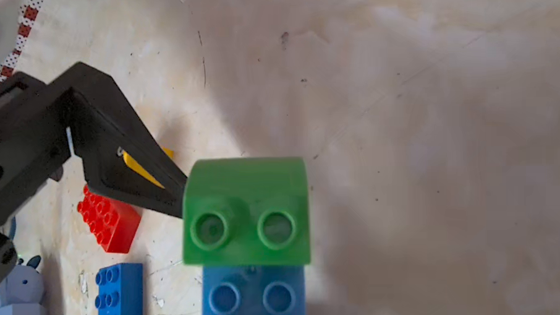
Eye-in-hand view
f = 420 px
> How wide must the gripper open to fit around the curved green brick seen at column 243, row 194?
I'd say 0.032 meters.
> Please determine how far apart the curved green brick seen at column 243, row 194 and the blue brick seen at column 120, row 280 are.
Roughly 0.224 meters.
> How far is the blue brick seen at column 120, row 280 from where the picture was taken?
Roughly 0.301 meters from the viewpoint.
